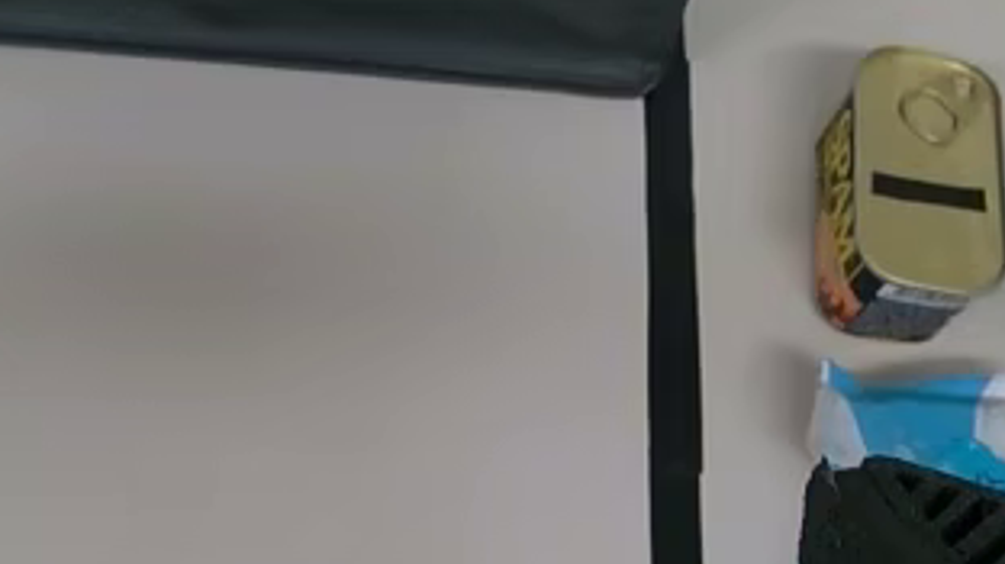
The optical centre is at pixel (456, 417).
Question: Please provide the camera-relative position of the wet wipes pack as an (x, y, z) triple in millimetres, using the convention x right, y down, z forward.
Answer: (204, 6, 470)

